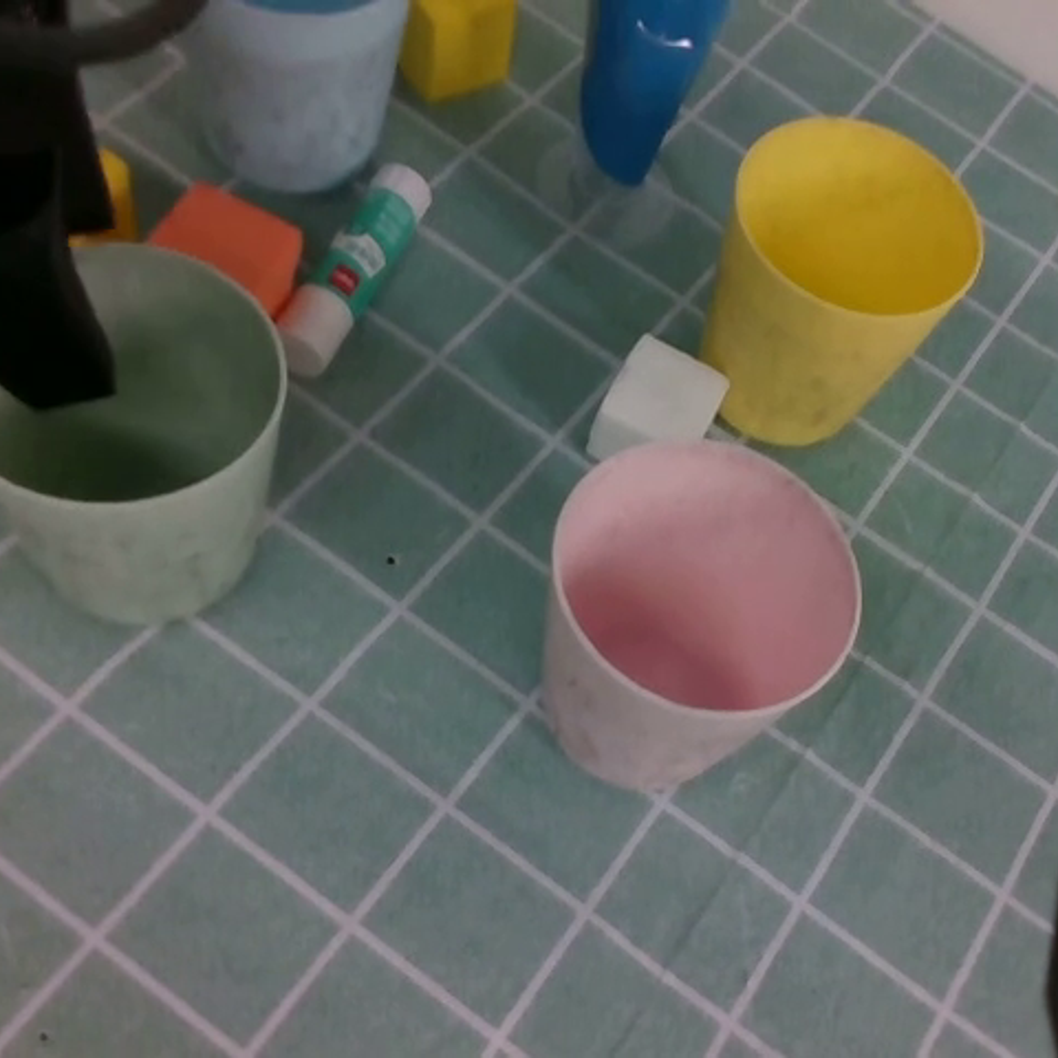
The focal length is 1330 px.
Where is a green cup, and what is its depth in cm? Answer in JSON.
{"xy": [164, 549], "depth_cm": 34.7}
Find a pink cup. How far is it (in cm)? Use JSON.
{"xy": [708, 594], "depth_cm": 39.6}
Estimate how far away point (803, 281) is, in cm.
46.8
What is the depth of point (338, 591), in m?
0.406
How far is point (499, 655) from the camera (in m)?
0.408
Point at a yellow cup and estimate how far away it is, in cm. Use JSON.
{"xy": [849, 252], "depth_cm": 45.7}
